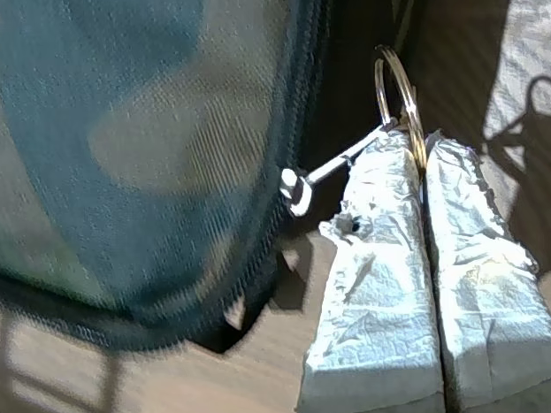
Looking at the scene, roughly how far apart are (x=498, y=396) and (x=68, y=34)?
13.2 cm

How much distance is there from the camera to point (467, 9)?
0.265 metres

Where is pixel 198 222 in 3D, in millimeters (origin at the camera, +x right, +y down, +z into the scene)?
(-20, 4, 161)

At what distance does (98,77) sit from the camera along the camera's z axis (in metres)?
0.152

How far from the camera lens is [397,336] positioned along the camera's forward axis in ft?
0.256

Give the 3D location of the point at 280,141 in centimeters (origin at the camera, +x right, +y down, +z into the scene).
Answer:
(0.2, -1.6, 14.6)

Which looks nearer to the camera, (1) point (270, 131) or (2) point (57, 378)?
(1) point (270, 131)

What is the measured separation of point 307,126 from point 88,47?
5.8cm

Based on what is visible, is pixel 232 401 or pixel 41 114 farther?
pixel 232 401

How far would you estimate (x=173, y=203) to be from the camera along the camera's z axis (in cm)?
16.0

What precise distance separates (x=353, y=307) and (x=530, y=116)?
0.221m

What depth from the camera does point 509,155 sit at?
0.272 metres

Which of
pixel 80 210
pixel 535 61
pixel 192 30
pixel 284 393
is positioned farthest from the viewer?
pixel 284 393

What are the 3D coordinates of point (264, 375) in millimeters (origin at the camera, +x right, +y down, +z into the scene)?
(-6, 106, 368)

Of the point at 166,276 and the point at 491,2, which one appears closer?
the point at 166,276

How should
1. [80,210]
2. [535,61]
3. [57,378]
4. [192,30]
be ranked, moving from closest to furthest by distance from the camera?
[192,30], [80,210], [535,61], [57,378]

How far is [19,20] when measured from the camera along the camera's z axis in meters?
0.156

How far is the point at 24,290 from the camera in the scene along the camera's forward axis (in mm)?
197

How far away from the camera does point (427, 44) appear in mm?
276

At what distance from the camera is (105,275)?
18.0 cm

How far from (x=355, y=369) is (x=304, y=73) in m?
0.084

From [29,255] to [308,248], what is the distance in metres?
0.169

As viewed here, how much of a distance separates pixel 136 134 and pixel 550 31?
201 millimetres
